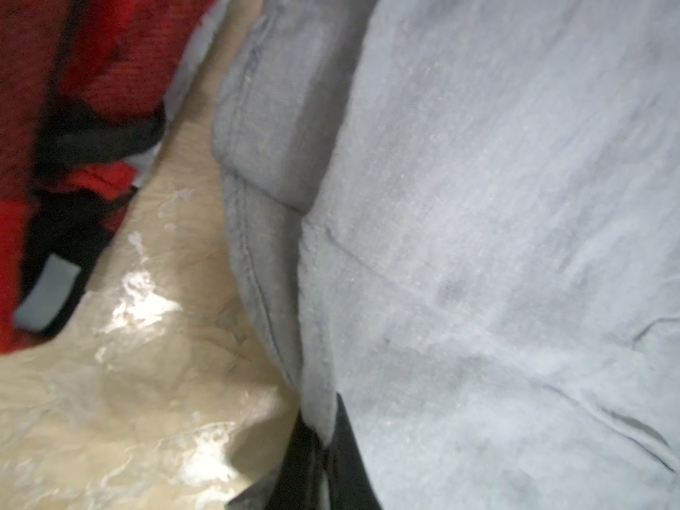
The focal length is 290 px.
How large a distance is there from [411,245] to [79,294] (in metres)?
0.098

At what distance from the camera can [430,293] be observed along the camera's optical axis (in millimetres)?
106

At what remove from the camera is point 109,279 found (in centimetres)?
8.0

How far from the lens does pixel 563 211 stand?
0.390 ft

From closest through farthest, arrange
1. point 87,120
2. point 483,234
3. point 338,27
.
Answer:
point 87,120, point 338,27, point 483,234

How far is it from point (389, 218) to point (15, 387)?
0.122 meters

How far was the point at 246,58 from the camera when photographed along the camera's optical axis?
0.077 meters

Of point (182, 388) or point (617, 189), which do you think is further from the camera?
point (617, 189)

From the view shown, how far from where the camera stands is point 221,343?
9.5cm

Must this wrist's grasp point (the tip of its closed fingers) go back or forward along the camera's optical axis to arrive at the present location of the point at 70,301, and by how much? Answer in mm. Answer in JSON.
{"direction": "back", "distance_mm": 26}

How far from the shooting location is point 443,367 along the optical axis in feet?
0.371

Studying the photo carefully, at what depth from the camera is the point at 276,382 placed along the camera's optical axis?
0.105 metres

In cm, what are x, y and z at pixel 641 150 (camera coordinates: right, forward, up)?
(12.1, 12.2, 3.9)

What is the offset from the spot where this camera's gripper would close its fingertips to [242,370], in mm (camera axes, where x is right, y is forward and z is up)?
(-27, 5, 10)

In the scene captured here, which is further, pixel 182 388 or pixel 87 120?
pixel 182 388

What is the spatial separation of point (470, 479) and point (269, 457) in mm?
90

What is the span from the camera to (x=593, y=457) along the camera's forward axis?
16.1cm

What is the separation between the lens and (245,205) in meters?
0.087

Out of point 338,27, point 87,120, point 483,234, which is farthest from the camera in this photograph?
point 483,234

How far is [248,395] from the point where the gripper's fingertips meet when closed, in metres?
0.027

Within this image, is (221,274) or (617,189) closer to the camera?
(221,274)

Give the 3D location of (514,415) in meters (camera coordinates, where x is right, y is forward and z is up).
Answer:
(0.075, 0.131, -0.065)

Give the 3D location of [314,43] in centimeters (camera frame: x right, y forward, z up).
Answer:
(-0.7, 7.8, 5.5)

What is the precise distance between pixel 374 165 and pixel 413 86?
24 millimetres

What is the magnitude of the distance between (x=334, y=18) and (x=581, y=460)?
0.218m

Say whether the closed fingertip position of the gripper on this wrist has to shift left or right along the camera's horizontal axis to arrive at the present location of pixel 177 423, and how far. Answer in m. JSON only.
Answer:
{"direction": "left", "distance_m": 0.049}

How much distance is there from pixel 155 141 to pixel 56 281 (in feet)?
0.137
